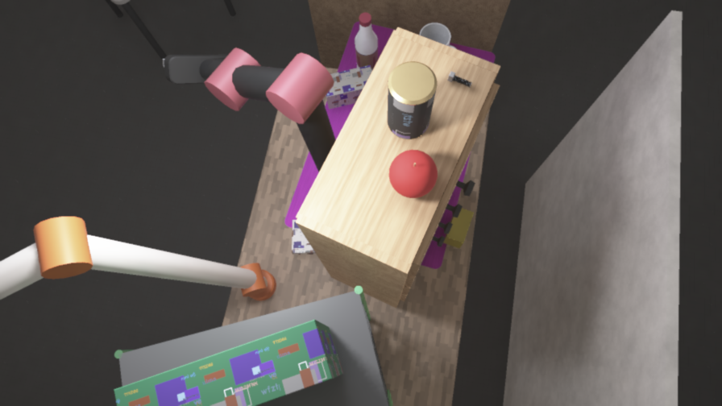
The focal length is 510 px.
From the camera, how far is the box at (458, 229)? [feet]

4.1

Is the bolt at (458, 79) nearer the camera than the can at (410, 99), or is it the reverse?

can

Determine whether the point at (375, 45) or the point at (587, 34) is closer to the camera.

point at (375, 45)

